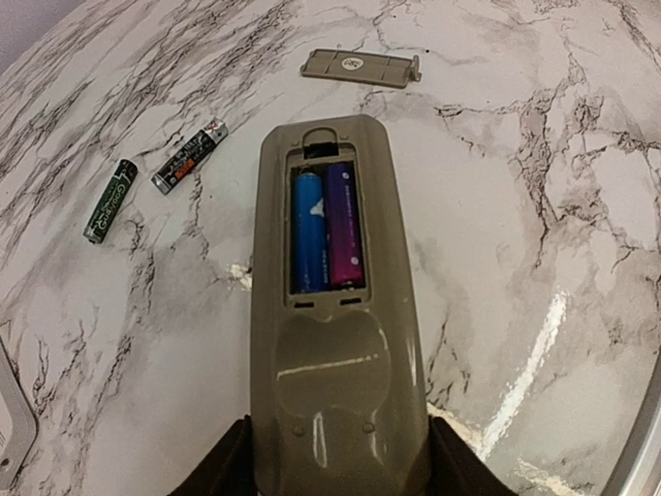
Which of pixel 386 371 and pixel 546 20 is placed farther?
pixel 546 20

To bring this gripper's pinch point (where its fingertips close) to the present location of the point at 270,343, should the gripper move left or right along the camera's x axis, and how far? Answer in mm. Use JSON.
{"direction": "left", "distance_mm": 19}

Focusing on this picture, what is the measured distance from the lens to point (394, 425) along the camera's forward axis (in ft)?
0.262

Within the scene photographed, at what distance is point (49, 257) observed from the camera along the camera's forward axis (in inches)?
5.56

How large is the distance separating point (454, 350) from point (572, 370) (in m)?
0.044

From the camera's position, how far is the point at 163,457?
0.100 metres

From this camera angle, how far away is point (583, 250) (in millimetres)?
113

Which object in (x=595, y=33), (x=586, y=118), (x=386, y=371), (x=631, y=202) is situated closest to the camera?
(x=386, y=371)

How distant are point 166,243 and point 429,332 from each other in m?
0.108

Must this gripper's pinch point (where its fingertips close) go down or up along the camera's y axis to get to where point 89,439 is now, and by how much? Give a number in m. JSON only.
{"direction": "down", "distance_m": 0.021}

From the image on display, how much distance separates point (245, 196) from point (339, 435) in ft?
0.322

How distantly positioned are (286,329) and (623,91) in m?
0.227

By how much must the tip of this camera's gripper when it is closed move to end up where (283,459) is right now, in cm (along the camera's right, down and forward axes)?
(-1.5, -0.1, -1.5)

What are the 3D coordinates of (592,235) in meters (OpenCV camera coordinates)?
(0.102, -0.008, 0.114)

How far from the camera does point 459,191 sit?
128mm

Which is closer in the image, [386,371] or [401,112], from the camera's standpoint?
[386,371]

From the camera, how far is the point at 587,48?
0.535 feet

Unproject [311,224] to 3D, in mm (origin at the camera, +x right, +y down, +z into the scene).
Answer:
(-8, -9, 105)

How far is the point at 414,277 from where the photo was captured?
117 mm

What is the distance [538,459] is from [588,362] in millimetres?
38

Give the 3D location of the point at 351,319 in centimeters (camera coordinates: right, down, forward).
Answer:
(0.4, 1.7, 9.1)

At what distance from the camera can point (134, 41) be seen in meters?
0.221

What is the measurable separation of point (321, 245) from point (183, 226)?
0.226 ft

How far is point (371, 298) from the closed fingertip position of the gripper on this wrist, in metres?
0.042

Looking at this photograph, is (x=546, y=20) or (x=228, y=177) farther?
(x=546, y=20)

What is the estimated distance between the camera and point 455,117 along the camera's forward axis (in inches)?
5.67

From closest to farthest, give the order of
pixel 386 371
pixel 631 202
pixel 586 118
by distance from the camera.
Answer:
1. pixel 386 371
2. pixel 631 202
3. pixel 586 118
